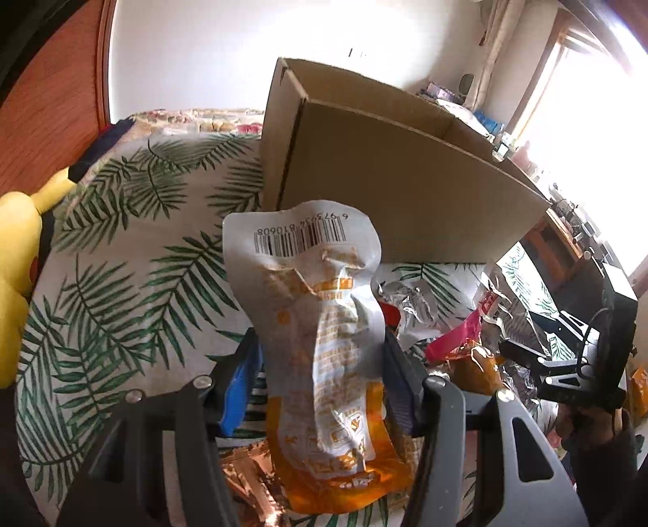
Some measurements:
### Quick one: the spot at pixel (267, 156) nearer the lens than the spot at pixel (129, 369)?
no

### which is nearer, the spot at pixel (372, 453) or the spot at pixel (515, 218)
the spot at pixel (372, 453)

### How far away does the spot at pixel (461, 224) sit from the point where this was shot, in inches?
7.6 inches

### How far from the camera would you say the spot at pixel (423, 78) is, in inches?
61.3 inches

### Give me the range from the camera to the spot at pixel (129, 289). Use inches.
5.4 inches

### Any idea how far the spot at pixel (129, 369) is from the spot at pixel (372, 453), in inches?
5.6 inches

